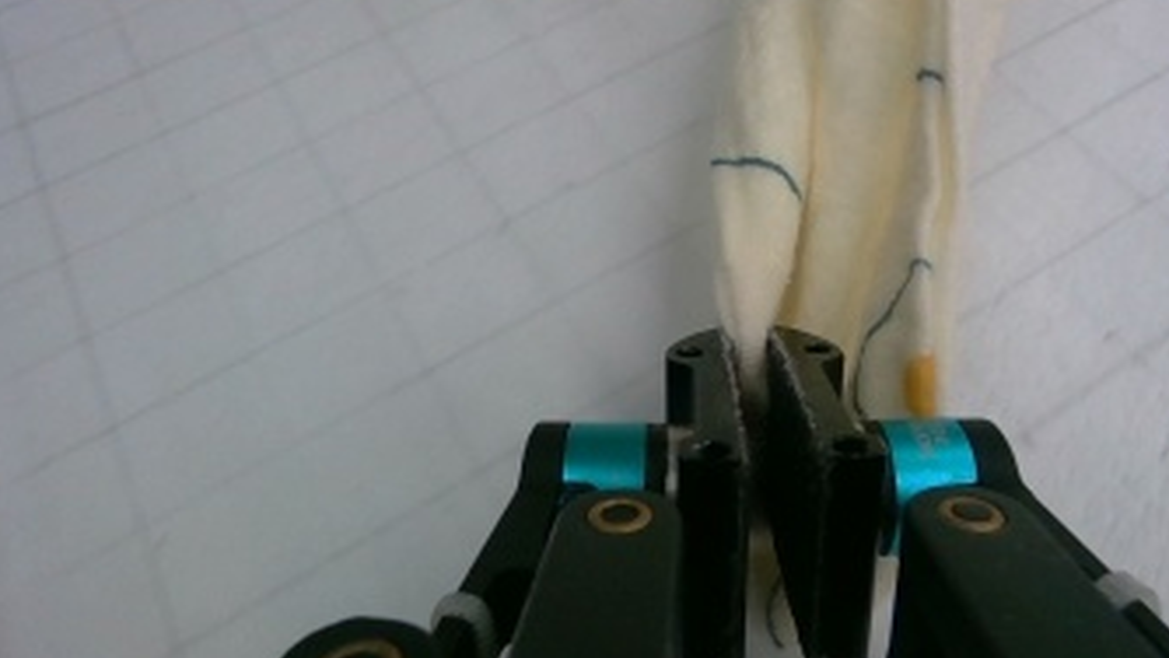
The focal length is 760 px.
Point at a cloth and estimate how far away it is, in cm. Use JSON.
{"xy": [873, 22], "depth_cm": 13.4}
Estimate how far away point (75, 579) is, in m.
0.11
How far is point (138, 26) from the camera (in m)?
0.16
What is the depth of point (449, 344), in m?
0.12
